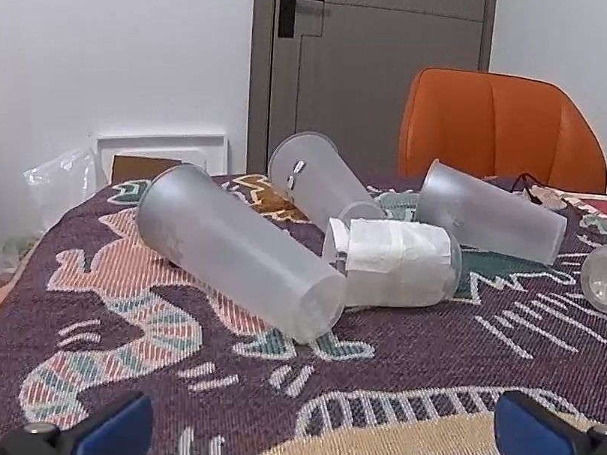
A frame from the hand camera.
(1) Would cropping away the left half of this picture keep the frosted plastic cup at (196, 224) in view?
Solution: no
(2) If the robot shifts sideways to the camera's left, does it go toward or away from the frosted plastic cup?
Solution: toward
